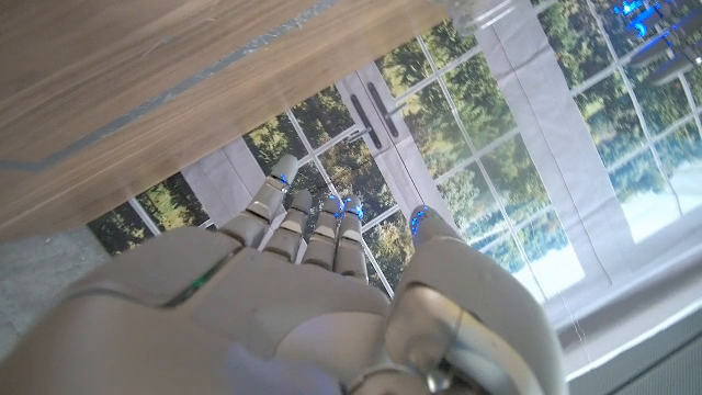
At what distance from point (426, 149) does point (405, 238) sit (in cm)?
19.9

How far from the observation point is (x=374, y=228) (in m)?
0.582

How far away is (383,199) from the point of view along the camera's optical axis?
574mm

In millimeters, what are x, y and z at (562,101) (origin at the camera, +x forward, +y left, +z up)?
(574, -484, 227)

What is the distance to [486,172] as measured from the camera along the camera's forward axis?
1.907 feet

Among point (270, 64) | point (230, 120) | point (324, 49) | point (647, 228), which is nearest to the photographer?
point (270, 64)

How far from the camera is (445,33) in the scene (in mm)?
545

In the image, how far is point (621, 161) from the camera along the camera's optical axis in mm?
594

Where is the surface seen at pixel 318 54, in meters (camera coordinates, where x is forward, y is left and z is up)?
(0.377, 0.056, 0.215)

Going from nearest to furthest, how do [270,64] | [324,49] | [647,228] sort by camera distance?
1. [270,64]
2. [324,49]
3. [647,228]

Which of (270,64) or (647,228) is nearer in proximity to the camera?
(270,64)

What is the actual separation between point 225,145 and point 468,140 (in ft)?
1.802

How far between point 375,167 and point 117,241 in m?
0.599

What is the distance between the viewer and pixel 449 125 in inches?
22.22

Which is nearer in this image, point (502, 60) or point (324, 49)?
point (324, 49)

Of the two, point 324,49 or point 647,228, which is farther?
point 647,228

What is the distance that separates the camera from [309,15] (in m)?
0.284

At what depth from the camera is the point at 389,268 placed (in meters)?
0.596

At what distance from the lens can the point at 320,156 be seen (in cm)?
55.3

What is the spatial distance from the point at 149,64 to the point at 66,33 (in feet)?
0.203

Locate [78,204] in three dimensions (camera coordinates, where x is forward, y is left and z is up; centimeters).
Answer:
(40.6, 45.8, 0.2)

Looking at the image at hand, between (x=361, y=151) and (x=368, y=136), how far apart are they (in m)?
0.035

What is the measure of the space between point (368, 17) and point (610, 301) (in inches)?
32.99
